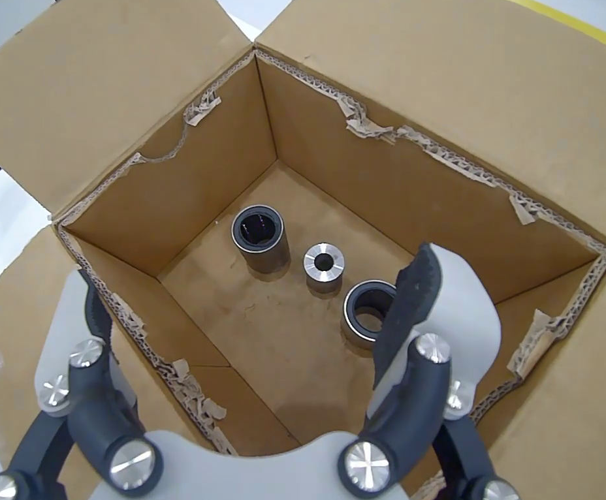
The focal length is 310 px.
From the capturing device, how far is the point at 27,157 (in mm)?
201

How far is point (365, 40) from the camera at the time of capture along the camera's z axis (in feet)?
0.785

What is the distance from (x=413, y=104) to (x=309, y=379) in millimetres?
252

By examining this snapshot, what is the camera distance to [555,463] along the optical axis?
0.142 m

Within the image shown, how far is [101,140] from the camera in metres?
0.224

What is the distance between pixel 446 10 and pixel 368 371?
1.002 ft

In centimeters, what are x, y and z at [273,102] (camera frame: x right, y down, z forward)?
(-3.1, -14.8, 30.8)

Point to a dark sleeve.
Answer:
(260, 238)

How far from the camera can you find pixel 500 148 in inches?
7.85

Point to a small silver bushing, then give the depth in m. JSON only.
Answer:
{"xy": [324, 265], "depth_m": 0.311}

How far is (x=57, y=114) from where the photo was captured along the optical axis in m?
0.207

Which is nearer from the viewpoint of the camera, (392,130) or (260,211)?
(392,130)

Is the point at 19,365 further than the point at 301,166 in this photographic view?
No

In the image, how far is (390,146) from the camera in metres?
0.240

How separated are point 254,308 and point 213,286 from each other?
0.184 ft

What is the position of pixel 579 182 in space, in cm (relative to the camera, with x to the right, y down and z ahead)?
(15.9, -3.9, 18.6)

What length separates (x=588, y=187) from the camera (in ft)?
0.607

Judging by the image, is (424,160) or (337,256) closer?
(424,160)

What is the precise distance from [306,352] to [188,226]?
0.190 m
